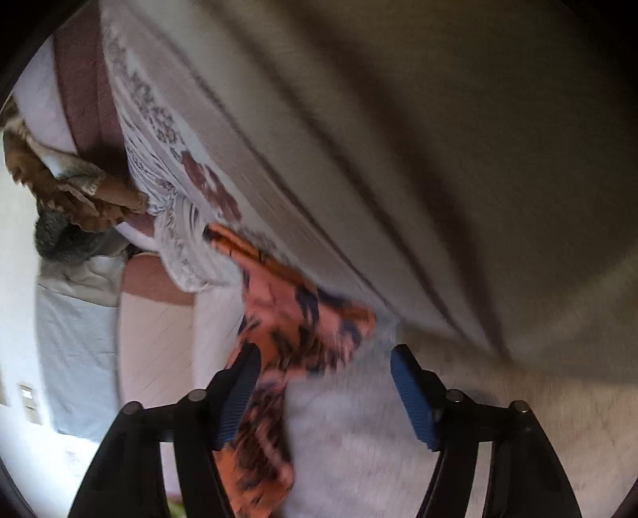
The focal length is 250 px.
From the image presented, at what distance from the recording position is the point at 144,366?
1.431 feet

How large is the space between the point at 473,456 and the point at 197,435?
0.08 m

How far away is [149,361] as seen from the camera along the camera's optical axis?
0.44 m

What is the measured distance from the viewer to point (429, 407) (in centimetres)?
6.8

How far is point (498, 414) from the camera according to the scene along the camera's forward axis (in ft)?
0.19

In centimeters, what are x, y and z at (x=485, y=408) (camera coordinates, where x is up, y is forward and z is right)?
(-4.5, 6.2, 5.7)

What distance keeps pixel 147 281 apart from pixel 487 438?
2.083 feet

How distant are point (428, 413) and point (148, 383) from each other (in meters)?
0.60

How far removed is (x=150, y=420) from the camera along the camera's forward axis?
57 millimetres

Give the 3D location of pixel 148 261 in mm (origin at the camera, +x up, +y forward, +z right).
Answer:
(42, 497, -421)

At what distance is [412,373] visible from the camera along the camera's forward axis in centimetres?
8.9

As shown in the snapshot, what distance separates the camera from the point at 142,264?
0.49 meters

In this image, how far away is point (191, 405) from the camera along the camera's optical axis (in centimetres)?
6.5

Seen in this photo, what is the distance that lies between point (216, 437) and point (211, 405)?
0.01 m
